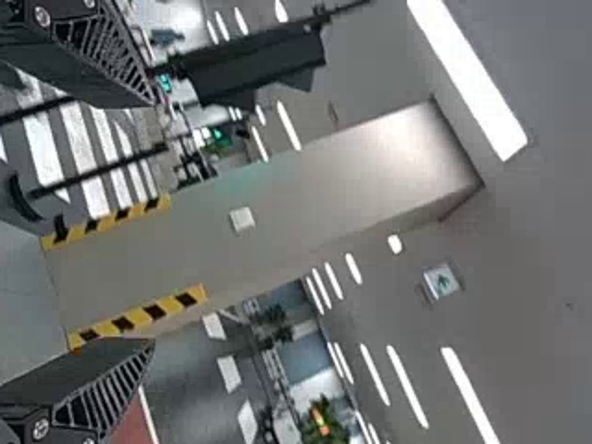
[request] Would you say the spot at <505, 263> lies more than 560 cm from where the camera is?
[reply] no
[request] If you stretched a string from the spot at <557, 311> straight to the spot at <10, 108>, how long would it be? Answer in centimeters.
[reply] ~378.2 cm
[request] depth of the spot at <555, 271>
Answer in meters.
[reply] I'd say 2.266 m.
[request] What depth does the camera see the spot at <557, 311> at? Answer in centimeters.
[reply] That's 237.5 cm.
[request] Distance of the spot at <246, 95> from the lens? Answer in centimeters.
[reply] About 217.1 cm.
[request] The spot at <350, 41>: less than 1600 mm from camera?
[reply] no
